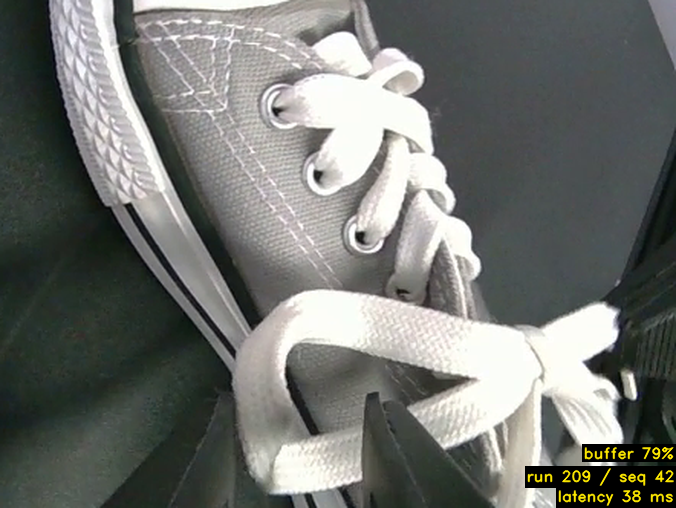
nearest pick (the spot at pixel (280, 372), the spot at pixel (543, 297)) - The spot at pixel (280, 372).
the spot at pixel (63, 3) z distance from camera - 12 cm.
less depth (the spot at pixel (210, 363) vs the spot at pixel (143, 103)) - The spot at pixel (143, 103).
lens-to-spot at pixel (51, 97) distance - 13 cm.
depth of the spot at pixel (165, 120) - 12 cm.
